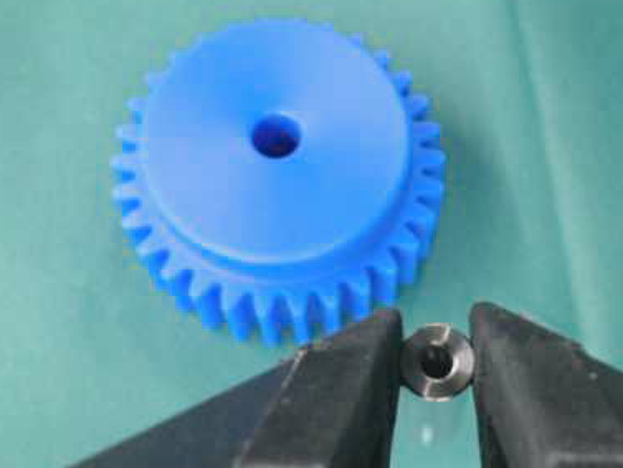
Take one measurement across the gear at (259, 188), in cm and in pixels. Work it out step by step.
True span ≈ 8.9 cm
Endpoints: (135, 251), (428, 104)
Span in pixels = sqrt((428 - 135)^2 + (251 - 104)^2) = 328 px
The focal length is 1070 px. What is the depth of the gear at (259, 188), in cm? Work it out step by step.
Distance = focal length * true span / span in pixels = 1070 * 8.9 / 328 = 29.0 cm
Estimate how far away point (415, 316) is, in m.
0.31
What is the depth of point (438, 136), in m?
0.30
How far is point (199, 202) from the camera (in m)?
0.28
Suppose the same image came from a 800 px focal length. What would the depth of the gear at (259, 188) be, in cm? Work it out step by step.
Distance = focal length * true span / span in pixels = 800 * 8.9 / 328 = 21.7 cm
